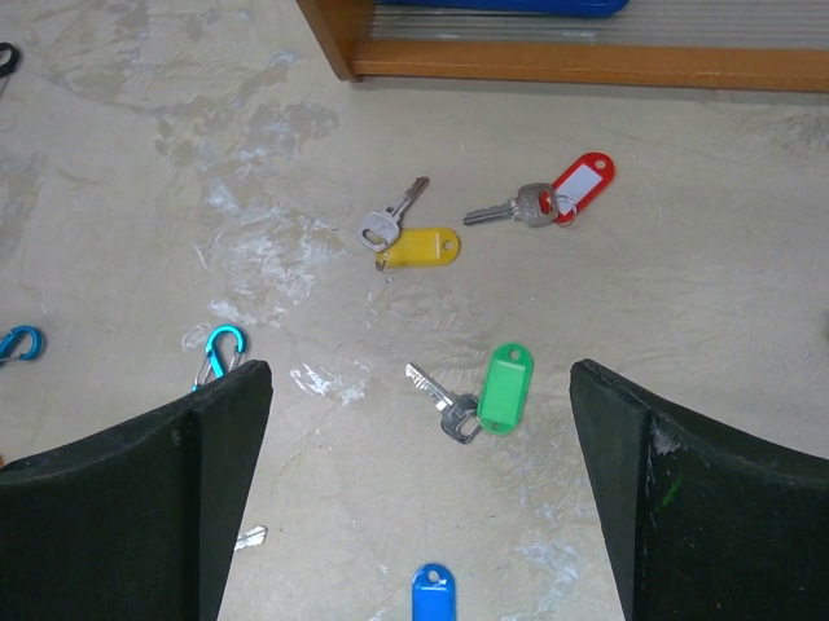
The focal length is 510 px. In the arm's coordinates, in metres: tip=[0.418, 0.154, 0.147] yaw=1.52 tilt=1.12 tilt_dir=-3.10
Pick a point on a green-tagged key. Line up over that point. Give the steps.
Green-tagged key: pixel (499, 408)
Going straight down, the gripper lands at: (464, 398)
Error right in the image ≈ 0.018 m
Error up in the image ≈ -0.005 m
Image right, in the arm's axes = (cos(yaw), sin(yaw)) = (cos(1.52), sin(1.52)) = (0.051, 0.999)
Image up, in the arm's axes = (-sin(yaw), cos(yaw)) = (-0.999, 0.051)
Move = error right × image right + error up × image up = 0.018 × (0.051, 0.999) + (-0.005) × (-0.999, 0.051) = (0.006, 0.018) m
Goal = tip + move = (0.418, 0.154) + (0.006, 0.018) = (0.424, 0.172) m
Distance to move = √(0.006² + 0.018²) = 0.019 m
Lined up before moving (within 0.02 m)? 0.019 < 0.02, so yes
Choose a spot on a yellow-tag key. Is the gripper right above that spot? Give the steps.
Yellow-tag key: pixel (419, 246)
Going straight down, the gripper lands at: (464, 398)
Error right in the image ≈ -0.023 m
Error up in the image ≈ 0.086 m
Image right, in the arm's axes = (cos(yaw), sin(yaw)) = (cos(1.52), sin(1.52)) = (0.051, 0.999)
Image up, in the arm's axes = (-sin(yaw), cos(yaw)) = (-0.999, 0.051)
Move = error right × image right + error up × image up = -0.023 × (0.051, 0.999) + 0.086 × (-0.999, 0.051) = (-0.087, -0.019) m
Goal = tip + move = (0.418, 0.154) + (-0.087, -0.019) = (0.331, 0.135) m
Distance to move = √((-0.087)² + (-0.019)²) = 0.089 m
Lined up (within 0.02 m)? 0.089 ≥ 0.02, so no
